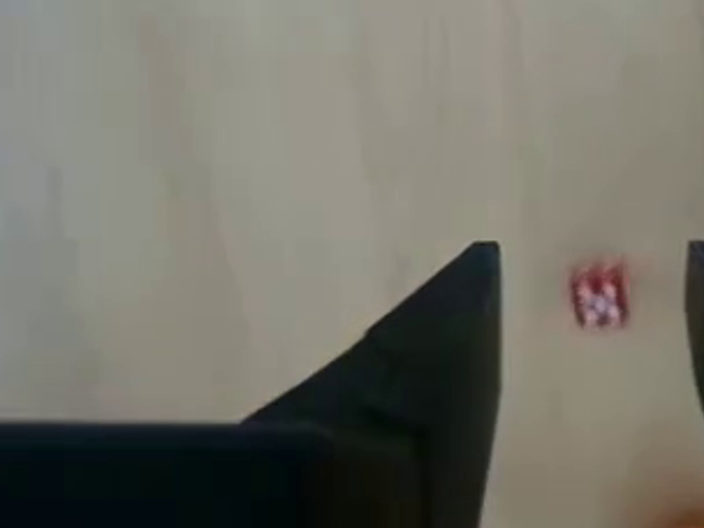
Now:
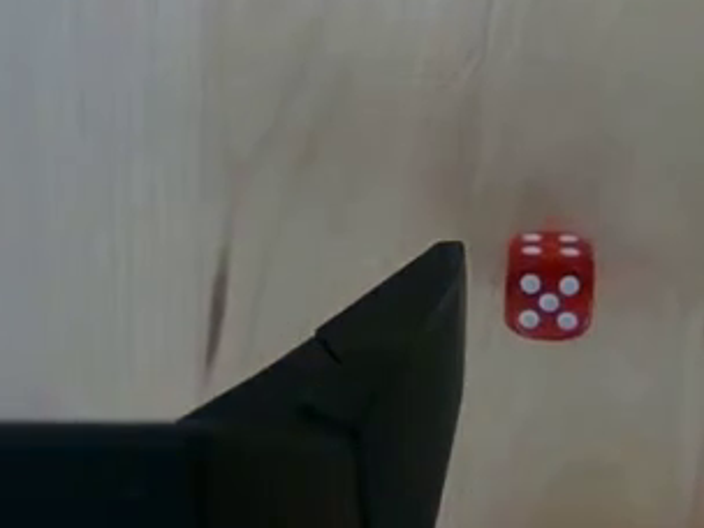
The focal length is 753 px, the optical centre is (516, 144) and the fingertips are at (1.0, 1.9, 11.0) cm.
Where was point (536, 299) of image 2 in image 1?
[591, 302]
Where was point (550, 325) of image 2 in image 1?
[602, 320]
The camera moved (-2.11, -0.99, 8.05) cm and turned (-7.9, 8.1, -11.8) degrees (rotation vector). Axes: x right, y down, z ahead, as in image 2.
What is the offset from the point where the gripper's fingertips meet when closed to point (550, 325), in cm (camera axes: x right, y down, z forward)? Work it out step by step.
Same point in image 1: (602, 320)
Lens distortion: small
Corrected for the turn = (602, 320) rotated by (7.9, -8.1, 11.8) degrees = (469, 216)
Disparity in y = 216 - 325 = -109 px
Pixels from centre = 216 - 144 = 72 px
Depth = (focal length * move down - pixels from centre * move ahead) / disparity = (753 * (-0.99) - 72 * 8.05) / (-109) = (-745.47 - 579.6) / (-109) = -1325.07 / (-109) = 12.2 cm
Right of the camera = (x - centre x) * depth / focal length = (550 - 516) * 12.2 / 753 = 0.6 cm
Down from the camera = (y - centre y) * depth / focal length = (325 - 144) * 12.2 / 753 = 2.9 cm
Offset = (right, down, depth) - fingertips = (0.6, 2.9, 12.2) - (1.0, 1.9, 11.0) = (-0.4, 1.0, 1.2) cm
Would the fingertips close on that exact spot? maybe
